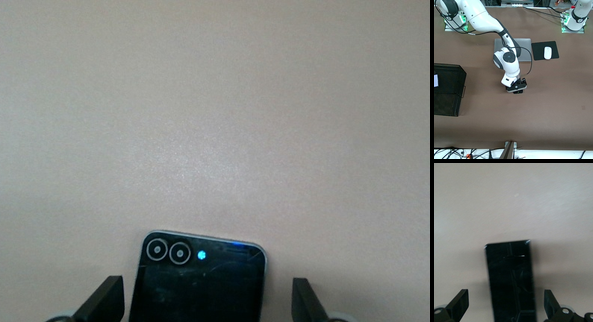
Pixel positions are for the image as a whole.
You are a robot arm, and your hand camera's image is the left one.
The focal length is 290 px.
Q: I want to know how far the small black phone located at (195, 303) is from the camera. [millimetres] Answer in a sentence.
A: The camera sees the small black phone located at (195, 303) at a depth of 164 mm.
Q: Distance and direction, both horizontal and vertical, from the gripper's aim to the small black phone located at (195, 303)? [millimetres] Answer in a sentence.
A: Relative to where the gripper currently aims, the small black phone located at (195, 303) lies 9 mm to the left and 10 mm down.
